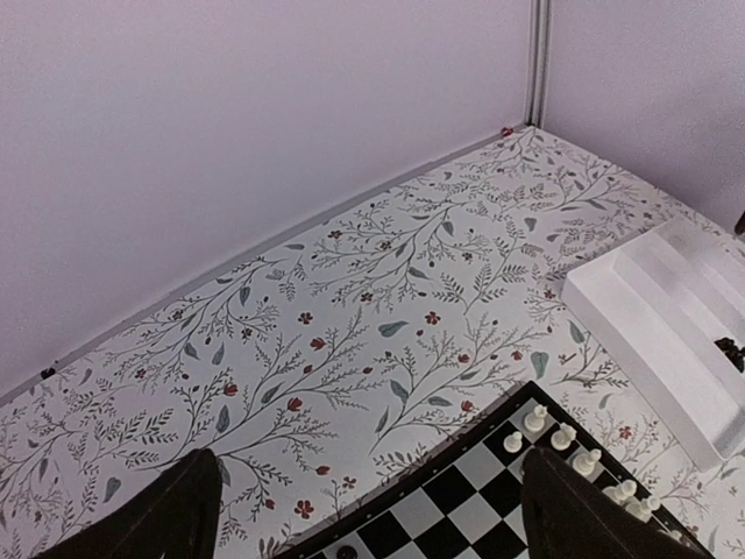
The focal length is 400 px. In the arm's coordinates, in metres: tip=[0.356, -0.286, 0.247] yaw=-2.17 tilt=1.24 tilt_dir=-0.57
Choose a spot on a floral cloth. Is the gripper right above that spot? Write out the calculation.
Floral cloth: pixel (330, 360)
Where the gripper would land: (396, 552)
Error right in the picture ~ -0.064 m
Error up in the picture ~ 0.195 m
Picture right, in the arm's axes = (cos(yaw), sin(yaw)) = (cos(-2.17), sin(-2.17)) = (-0.564, -0.826)
Picture up, in the arm's axes = (-sin(yaw), cos(yaw)) = (0.826, -0.564)
Move = error right * picture right + error up * picture up = -0.064 * (-0.564, -0.826) + 0.195 * (0.826, -0.564) = (0.197, -0.057) m
Goal = tip + move = (0.356, -0.286) + (0.197, -0.057) = (0.553, -0.343) m
Distance to move = sqrt(0.197**2 + (-0.057)**2) = 0.205 m
Lined up (within 0.02 m)? 0.205 >= 0.02, so no
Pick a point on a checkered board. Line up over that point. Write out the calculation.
Checkered board: pixel (456, 507)
Where the gripper would land: (396, 552)
Error right in the picture ~ 0.048 m
Error up in the picture ~ 0.035 m
Picture right, in the arm's axes = (cos(yaw), sin(yaw)) = (cos(-2.17), sin(-2.17)) = (-0.564, -0.826)
Picture up, in the arm's axes = (-sin(yaw), cos(yaw)) = (0.826, -0.564)
Move = error right * picture right + error up * picture up = 0.048 * (-0.564, -0.826) + 0.035 * (0.826, -0.564) = (0.002, -0.059) m
Goal = tip + move = (0.356, -0.286) + (0.002, -0.059) = (0.358, -0.345) m
Distance to move = sqrt(0.002**2 + (-0.059)**2) = 0.059 m
Lined up already (within 0.02 m)? 0.059 >= 0.02, so no
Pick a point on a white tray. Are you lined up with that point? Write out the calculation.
White tray: pixel (664, 296)
Where the gripper would land: (396, 552)
Error right in the picture ~ 0.319 m
Error up in the picture ~ 0.217 m
Picture right, in the arm's axes = (cos(yaw), sin(yaw)) = (cos(-2.17), sin(-2.17)) = (-0.564, -0.826)
Picture up, in the arm's axes = (-sin(yaw), cos(yaw)) = (0.826, -0.564)
Move = error right * picture right + error up * picture up = 0.319 * (-0.564, -0.826) + 0.217 * (0.826, -0.564) = (-0.001, -0.386) m
Goal = tip + move = (0.356, -0.286) + (-0.001, -0.386) = (0.355, -0.672) m
Distance to move = sqrt((-0.001)**2 + (-0.386)**2) = 0.386 m
Lined up (within 0.02 m)? 0.386 >= 0.02, so no
